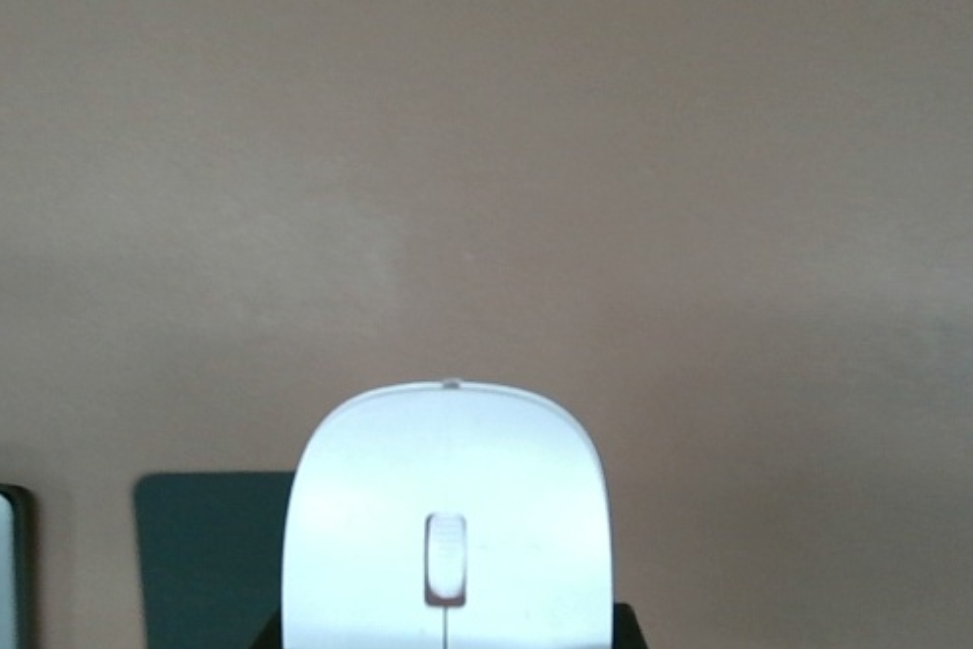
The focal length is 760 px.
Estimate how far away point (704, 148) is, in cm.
31.9
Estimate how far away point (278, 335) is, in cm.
34.4
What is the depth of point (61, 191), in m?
0.346
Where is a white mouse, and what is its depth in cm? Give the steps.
Location: (449, 565)
Opposite edges: (284, 610), (610, 610)
Apparent size = 610 − 284 = 326 px
Actual size ≈ 5.5 cm
Distance = focal length × actual size ÷ apparent size = 760 × 5.5 ÷ 326 = 12.8 cm
